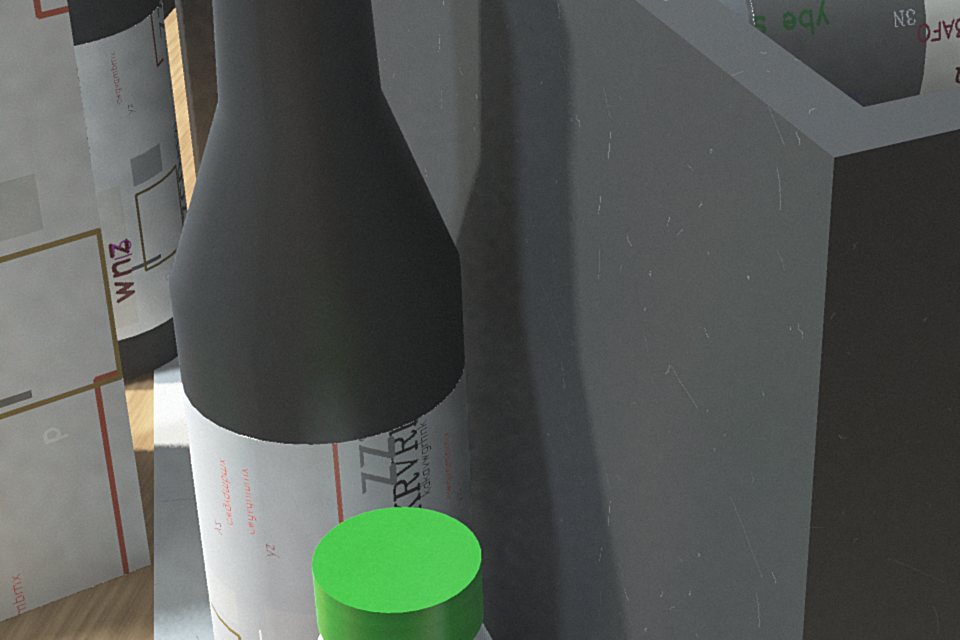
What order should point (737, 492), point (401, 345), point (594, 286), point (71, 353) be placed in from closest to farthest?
point (737, 492)
point (594, 286)
point (401, 345)
point (71, 353)

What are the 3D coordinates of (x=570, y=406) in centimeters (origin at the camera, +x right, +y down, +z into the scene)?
(1.8, 1.7, 39.3)

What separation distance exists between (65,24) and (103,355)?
91mm

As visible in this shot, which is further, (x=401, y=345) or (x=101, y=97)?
(x=101, y=97)

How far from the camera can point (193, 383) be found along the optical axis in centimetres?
41.2

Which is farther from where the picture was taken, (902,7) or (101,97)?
(101,97)

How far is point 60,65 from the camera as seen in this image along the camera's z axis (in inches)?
18.86

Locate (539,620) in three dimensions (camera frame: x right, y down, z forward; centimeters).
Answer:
(1.3, 6.6, 44.2)

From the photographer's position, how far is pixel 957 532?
319 mm

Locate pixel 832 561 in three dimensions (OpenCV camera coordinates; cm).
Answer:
(5.4, 3.7, 31.2)

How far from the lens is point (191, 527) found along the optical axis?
1.876ft

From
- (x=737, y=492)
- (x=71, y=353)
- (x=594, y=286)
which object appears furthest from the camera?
(x=71, y=353)

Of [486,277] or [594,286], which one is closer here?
[594,286]

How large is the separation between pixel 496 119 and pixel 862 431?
0.122 metres

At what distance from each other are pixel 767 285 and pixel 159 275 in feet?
1.177

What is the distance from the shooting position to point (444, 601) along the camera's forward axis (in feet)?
1.140

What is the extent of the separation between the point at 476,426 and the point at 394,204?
0.077 metres

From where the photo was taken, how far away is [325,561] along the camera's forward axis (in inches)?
14.09

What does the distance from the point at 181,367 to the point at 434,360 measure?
0.174 ft

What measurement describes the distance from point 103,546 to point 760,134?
0.306 metres

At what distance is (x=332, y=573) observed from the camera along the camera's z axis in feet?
1.164

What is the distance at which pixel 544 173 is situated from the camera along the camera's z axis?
1.239 ft

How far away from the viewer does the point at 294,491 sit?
410 mm
